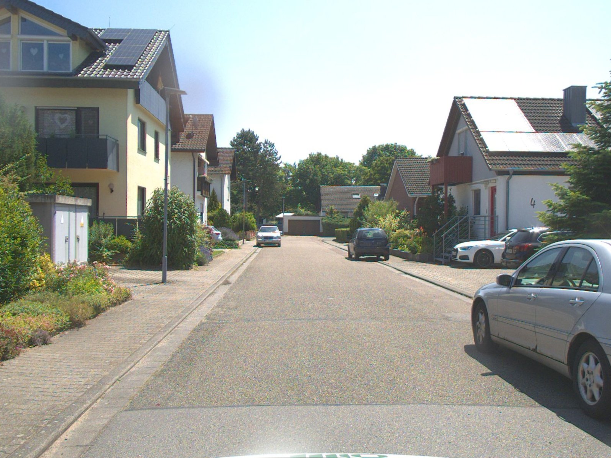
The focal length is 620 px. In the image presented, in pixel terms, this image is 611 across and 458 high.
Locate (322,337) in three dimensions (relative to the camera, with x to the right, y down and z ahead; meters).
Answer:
(0.23, 1.40, 8.33)

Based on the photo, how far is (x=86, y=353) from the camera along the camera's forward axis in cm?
734

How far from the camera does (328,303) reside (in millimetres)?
12103

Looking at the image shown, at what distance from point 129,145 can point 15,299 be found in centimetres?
1552

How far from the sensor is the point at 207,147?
168 feet

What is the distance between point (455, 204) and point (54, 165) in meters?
19.1

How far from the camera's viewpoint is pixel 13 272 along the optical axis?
9.02 meters

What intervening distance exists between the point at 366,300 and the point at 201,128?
3524cm

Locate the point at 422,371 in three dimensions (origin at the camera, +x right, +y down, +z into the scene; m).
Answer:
(1.21, 1.42, 6.42)

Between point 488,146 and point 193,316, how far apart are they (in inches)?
719

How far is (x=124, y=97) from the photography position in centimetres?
2392

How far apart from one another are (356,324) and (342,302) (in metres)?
2.91

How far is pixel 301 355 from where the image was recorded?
7144 mm

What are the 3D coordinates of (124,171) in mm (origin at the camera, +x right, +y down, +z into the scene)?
(-7023, -2131, 23957)

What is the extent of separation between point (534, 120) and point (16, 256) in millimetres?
24304

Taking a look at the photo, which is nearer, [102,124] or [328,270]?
[328,270]

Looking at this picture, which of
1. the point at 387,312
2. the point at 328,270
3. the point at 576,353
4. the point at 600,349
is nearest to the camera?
the point at 600,349

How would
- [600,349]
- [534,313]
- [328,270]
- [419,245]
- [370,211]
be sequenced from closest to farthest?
[600,349] < [534,313] < [328,270] < [419,245] < [370,211]

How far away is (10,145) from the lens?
16806 mm

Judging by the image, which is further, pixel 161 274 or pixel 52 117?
pixel 52 117

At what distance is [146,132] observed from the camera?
27472mm

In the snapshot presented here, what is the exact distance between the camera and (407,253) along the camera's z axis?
1149 inches
